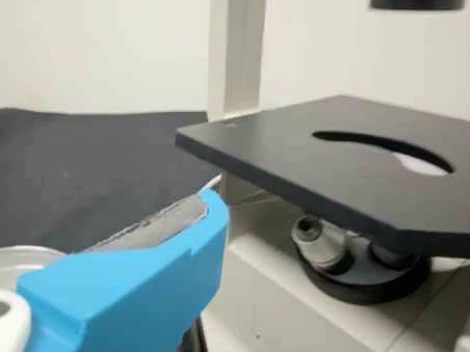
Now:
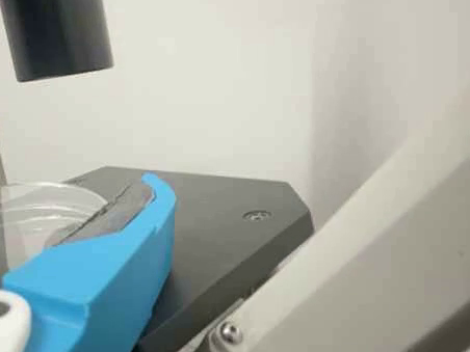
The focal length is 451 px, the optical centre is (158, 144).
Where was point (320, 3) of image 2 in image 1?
out of view
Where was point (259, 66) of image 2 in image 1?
out of view
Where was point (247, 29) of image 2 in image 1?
out of view
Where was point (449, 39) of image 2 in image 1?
out of view
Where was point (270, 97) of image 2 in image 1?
out of view
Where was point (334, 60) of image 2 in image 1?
out of view
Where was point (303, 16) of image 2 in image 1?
out of view
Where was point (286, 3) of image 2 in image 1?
out of view
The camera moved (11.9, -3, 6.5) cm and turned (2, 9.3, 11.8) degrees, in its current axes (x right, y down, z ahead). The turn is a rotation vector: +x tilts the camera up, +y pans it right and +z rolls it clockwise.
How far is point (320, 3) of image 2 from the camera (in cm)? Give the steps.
In image 1: out of view, so can't triangulate
Depth ≈ 27.8 cm
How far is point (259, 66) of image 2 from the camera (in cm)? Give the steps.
In image 1: out of view, so can't triangulate
Depth ≈ 30.8 cm
